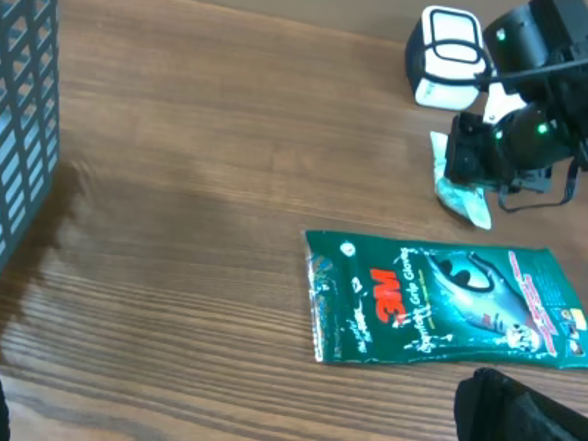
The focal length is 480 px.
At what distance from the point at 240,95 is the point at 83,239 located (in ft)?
0.940

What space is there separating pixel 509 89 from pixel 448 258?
185 millimetres

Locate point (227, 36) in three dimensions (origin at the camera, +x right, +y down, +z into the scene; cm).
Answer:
(-9.6, -26.6, 68.3)

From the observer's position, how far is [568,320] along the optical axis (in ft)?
1.675

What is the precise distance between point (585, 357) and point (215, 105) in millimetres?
479

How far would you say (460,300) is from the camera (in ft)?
1.624

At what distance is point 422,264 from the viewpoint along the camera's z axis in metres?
0.511

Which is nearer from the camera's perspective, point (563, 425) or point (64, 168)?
point (563, 425)

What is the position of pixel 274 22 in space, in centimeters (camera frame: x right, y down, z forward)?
(-3.1, -30.2, 73.2)

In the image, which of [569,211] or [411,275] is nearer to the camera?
[411,275]

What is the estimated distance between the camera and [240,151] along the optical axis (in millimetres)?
557

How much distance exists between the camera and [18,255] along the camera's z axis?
409mm

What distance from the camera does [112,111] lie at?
0.543 meters

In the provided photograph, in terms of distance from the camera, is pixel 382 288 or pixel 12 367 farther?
pixel 382 288

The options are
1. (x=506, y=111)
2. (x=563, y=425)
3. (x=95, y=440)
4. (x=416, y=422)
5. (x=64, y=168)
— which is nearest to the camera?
(x=563, y=425)

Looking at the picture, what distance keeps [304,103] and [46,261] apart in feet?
1.242

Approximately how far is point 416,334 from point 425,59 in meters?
0.387

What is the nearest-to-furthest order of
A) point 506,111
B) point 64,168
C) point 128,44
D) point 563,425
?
point 563,425 < point 64,168 < point 506,111 < point 128,44

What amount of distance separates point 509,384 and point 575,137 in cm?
35.0

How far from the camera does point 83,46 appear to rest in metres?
0.595

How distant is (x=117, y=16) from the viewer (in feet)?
2.121

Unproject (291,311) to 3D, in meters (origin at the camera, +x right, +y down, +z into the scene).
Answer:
(-0.004, 0.086, 0.452)

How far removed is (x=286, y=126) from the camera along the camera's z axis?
603mm
